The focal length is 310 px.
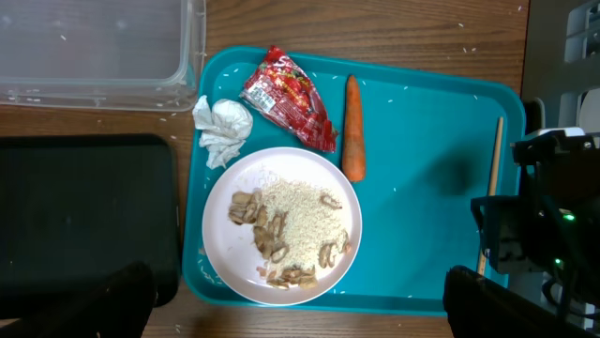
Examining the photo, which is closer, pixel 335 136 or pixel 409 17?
pixel 335 136

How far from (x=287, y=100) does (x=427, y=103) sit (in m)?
0.184

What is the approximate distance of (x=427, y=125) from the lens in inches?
15.42

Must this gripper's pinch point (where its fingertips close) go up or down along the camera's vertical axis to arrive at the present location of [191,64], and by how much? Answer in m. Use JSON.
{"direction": "up", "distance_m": 0.137}

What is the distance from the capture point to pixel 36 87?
0.303 metres

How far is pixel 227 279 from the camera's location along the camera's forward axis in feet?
1.158

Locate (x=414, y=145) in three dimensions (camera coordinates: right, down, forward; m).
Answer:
(0.146, -0.031, 0.391)

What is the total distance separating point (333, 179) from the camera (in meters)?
0.366

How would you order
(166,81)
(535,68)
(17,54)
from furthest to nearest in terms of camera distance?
(535,68)
(17,54)
(166,81)

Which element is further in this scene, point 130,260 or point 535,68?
point 535,68

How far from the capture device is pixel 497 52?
0.404 metres

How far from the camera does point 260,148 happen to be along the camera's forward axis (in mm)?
369

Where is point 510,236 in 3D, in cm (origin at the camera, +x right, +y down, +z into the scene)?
(18.9, 5.9, 27.1)

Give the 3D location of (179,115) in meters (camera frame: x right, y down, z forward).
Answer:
(-0.144, -0.064, 0.361)

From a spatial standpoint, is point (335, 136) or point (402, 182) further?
point (402, 182)

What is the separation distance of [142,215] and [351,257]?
0.827 feet

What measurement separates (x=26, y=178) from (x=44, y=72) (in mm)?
122

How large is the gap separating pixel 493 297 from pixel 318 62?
0.333 metres

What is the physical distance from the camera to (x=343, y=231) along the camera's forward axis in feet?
1.227

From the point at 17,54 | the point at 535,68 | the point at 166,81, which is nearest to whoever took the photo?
the point at 166,81

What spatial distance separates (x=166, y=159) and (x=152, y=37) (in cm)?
14.3

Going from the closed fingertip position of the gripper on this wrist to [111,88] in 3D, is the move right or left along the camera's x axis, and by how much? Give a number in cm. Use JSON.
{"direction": "left", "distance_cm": 17.4}

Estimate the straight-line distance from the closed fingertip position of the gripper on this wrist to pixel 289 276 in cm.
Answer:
28.8

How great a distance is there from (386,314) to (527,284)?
0.580 feet

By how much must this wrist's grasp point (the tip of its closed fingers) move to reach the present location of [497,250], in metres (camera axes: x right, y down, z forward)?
(0.181, 0.040, 0.182)

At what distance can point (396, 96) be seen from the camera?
0.386 meters

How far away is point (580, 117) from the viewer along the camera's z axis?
34.1cm
